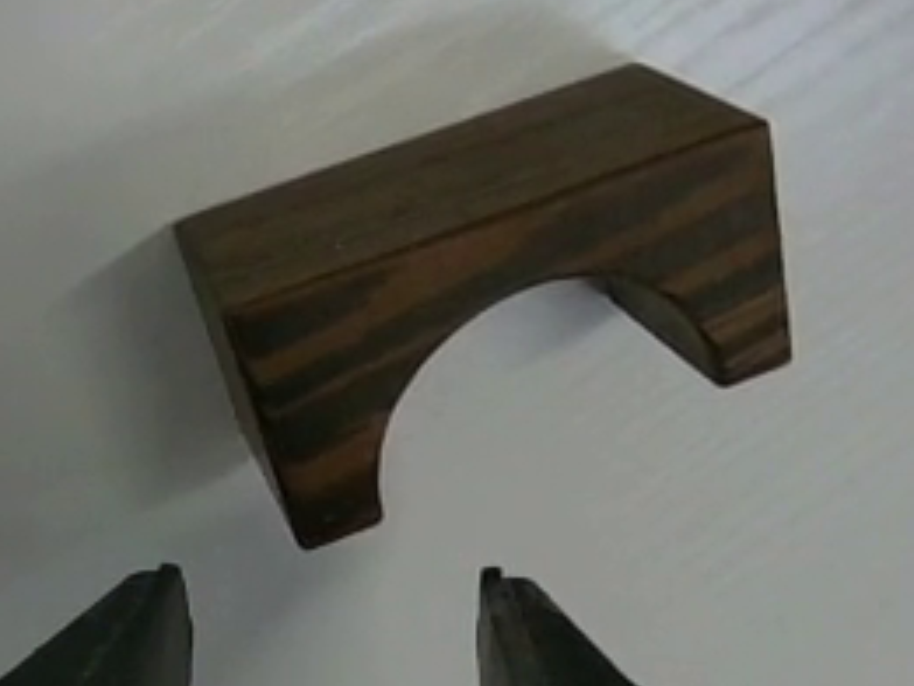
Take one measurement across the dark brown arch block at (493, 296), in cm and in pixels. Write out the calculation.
Physical size ≈ 5.9 cm
Edge pixels: (229, 390), (774, 197)
Apparent size = sqrt((774 - 229)^2 + (390 - 197)^2) = 578 px
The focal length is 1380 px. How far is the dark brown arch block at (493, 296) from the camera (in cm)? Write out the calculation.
Distance from the camera = focal length * physical size / apparent size = 1380 * 5.9 / 578 = 14.1 cm
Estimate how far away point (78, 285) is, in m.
0.153
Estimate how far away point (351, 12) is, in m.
0.149
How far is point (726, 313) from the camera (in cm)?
14.7
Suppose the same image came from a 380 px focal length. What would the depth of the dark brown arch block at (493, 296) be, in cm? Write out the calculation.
Distance from the camera = focal length * physical size / apparent size = 380 * 5.9 / 578 = 3.9 cm
